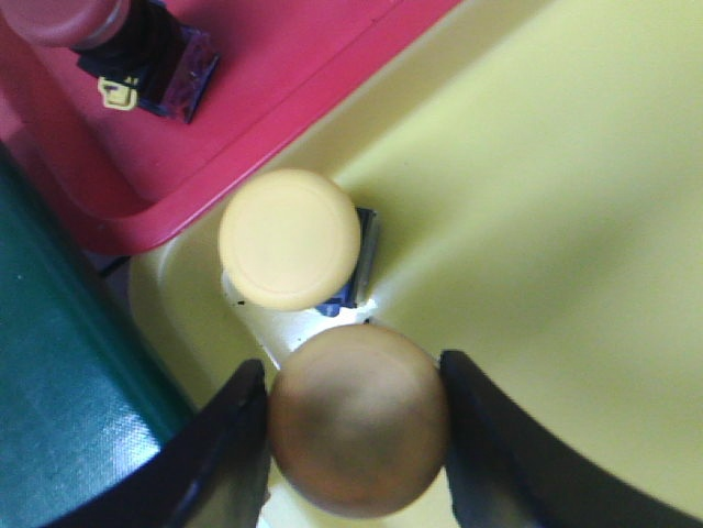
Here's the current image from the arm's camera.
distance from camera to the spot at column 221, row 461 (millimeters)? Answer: The spot at column 221, row 461 sits about 77 millimeters away.
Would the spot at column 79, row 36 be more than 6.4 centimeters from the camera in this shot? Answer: yes
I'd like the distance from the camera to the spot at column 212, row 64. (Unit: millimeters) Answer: The camera is 227 millimeters from the spot at column 212, row 64.
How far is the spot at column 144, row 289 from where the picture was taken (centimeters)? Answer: Roughly 20 centimeters.
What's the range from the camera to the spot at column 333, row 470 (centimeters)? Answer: It's about 10 centimeters away.
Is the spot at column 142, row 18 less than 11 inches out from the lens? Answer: yes
